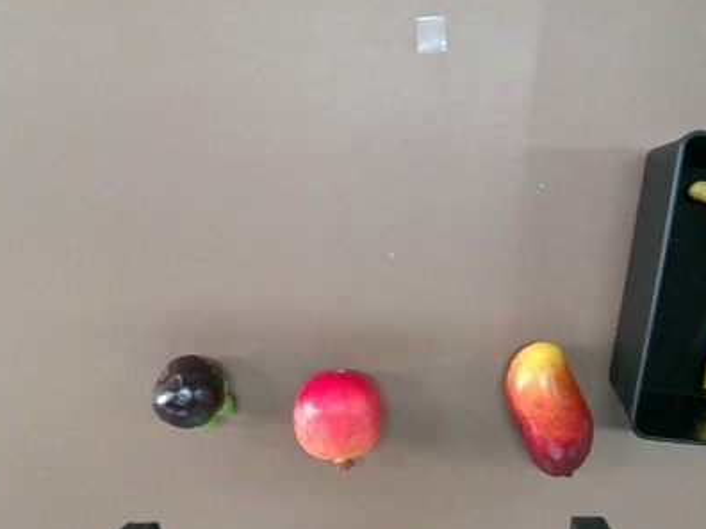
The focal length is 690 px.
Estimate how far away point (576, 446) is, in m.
0.585
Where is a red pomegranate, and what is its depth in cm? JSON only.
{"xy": [336, 415], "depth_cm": 57.5}
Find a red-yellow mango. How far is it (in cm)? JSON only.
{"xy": [548, 405], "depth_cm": 58.3}
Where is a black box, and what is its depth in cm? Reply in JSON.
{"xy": [649, 287], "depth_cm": 54.1}
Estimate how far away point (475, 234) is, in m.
0.615
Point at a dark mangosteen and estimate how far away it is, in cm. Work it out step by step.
Pixel: (191, 390)
Edges: (159, 416), (219, 369)
Apparent span = √((219 − 159)² + (416 − 369)²) = 76 px
True span ≈ 6.3 cm
Depth = focal length × true span ÷ apparent span = 690 × 6.3 ÷ 76 = 57.2 cm
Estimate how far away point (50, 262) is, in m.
0.618
